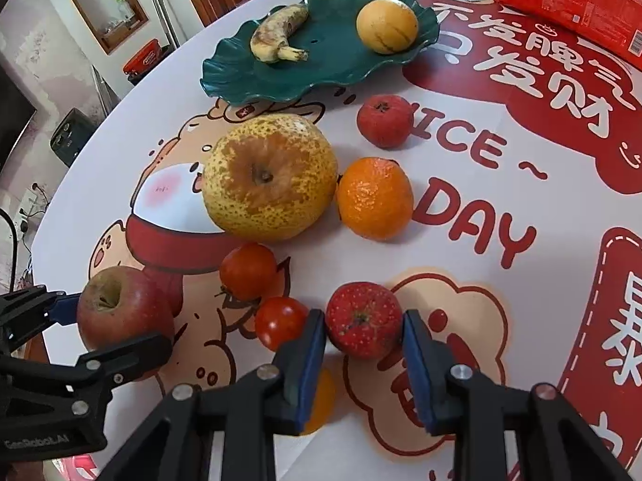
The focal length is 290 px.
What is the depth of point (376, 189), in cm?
12.7
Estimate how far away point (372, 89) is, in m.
0.206
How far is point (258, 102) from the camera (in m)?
0.220
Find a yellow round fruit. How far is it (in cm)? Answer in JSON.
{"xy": [386, 26], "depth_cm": 18.5}
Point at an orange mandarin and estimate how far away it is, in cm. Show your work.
Location: (375, 197)
Edges: (374, 157), (374, 240)
Apparent size = 240 - 157 = 83 px
True size: about 4.0 cm
Distance = focal length * true size / apparent size = 290 * 4.0 / 83 = 14.0 cm
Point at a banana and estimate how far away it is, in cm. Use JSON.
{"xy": [280, 34], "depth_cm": 21.1}
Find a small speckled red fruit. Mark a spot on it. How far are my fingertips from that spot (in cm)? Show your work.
Where the fingertips would meet: pixel (365, 322), depth: about 12.9 cm
Small speckled red fruit: pixel (364, 319), depth: about 10.6 cm
Forward = object depth - fingertip depth = 10.6 - 12.9 = -2.3 cm
Right of the fingertips: about -0.1 cm
Down from the fingertips: about -0.8 cm
Distance = sqrt(forward^2 + right^2 + down^2) = sqrt((-2.3)^2 + (-0.1)^2 + (-0.8)^2) = 2.4 cm
